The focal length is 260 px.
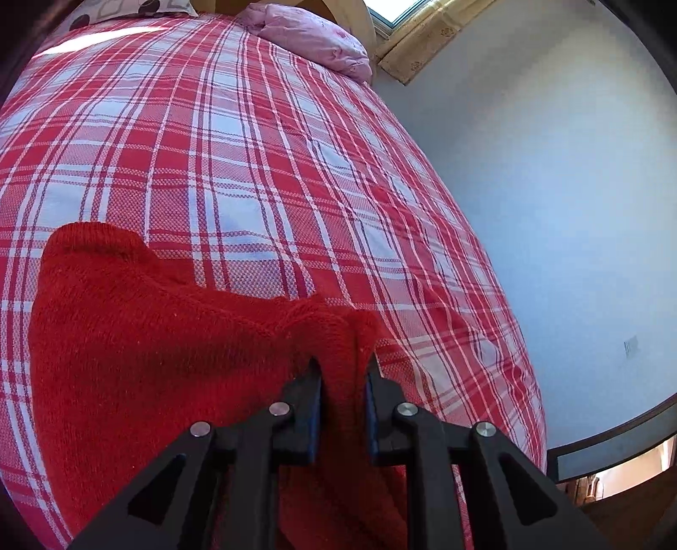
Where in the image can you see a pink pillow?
[313,38]

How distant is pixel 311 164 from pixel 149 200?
21.1 centimetres

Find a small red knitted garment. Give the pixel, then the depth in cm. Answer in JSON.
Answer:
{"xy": [140, 330], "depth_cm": 10.6}

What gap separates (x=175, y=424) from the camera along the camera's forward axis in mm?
102

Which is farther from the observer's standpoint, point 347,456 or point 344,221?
point 344,221

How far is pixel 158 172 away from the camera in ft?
0.549

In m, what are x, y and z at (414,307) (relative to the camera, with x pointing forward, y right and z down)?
(0.294, 0.085, 0.018)

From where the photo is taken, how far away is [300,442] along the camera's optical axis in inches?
2.63

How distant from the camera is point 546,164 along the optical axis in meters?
1.048

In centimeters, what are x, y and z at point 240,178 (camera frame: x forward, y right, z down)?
(22.1, -9.6, -10.9)

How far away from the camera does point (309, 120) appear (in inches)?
14.71

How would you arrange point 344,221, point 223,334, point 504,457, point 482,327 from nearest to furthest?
1. point 504,457
2. point 223,334
3. point 344,221
4. point 482,327

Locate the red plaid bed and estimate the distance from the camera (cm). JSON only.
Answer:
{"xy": [253, 148], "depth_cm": 25.5}

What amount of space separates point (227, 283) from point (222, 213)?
6.5cm

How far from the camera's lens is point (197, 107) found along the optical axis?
0.231m

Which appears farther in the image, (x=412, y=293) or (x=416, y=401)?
(x=412, y=293)

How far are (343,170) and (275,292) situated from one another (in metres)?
0.240

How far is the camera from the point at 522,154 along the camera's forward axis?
114.8 cm

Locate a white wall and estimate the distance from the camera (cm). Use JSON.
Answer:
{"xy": [550, 190], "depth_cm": 105.5}

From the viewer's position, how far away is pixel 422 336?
0.277 meters

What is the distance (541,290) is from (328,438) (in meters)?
1.552
